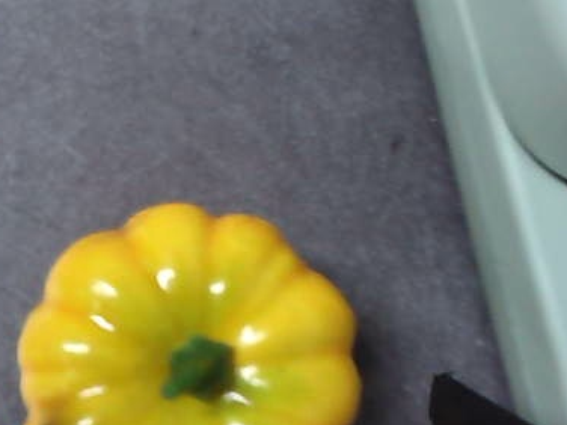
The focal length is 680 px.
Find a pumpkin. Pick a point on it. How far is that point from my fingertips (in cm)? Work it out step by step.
Where the fingertips would meet: pixel (213, 400), depth ≈ 12.3 cm
Pumpkin: pixel (189, 374), depth ≈ 13.3 cm
Ahead = object depth - fingertip depth = 13.3 - 12.3 = 1.0 cm
Right of the fingertips ≈ -0.5 cm
Down from the fingertips ≈ -0.3 cm
Distance = √(ahead² + right² + down²) = √(1.0² + (-0.5)² + (-0.3)²) = 1.2 cm
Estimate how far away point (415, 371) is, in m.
0.195
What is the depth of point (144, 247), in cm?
14.4
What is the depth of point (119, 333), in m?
0.136
